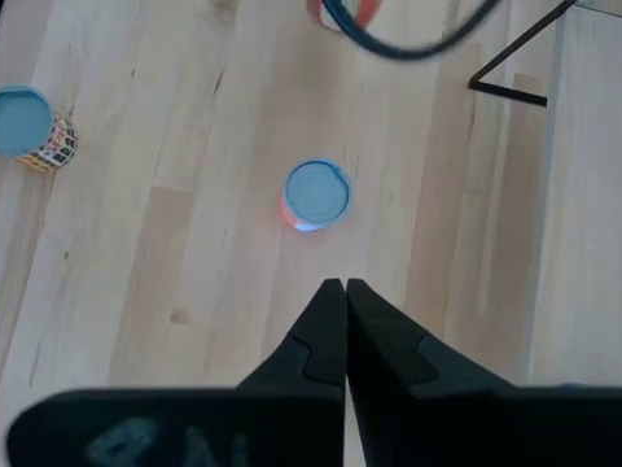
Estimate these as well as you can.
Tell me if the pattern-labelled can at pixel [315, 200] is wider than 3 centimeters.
Yep
